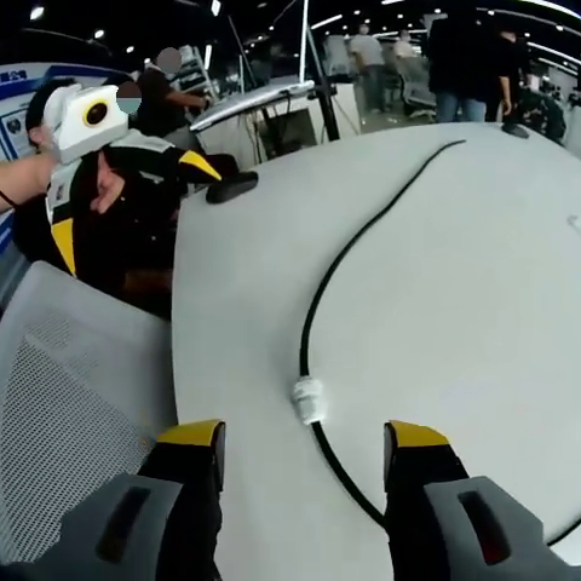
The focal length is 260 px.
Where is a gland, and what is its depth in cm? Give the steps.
Pixel: (310, 398)
Endpoints: (294, 402), (324, 397)
Span in the image = sqrt((324 - 294)^2 + (402 - 397)^2) = 30 px
Actual span ≈ 2.0 cm
Distance from the camera = focal length * actual span / span in the image = 260 * 2.0 / 30 = 17.3 cm
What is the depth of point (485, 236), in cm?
22.8
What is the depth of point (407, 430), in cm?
8.5
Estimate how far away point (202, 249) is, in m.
0.330
